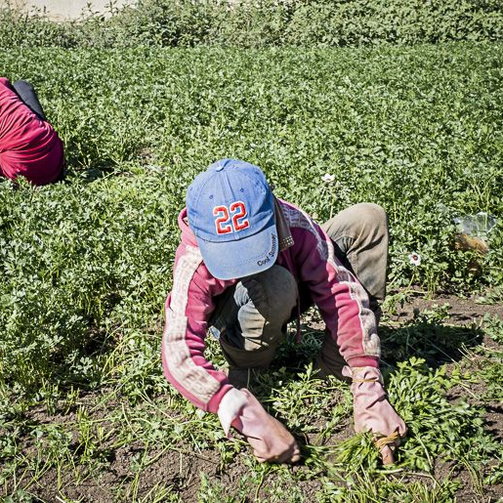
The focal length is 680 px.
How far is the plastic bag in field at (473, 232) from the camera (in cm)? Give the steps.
Endpoints: (453, 220), (497, 220)
Real size ≈ 27.3 cm
Size in pixels = 497 − 453 = 44 px
Distance from the camera = focal length × real size / size in pixels = 680 × 27.3 / 44 = 421.9 cm
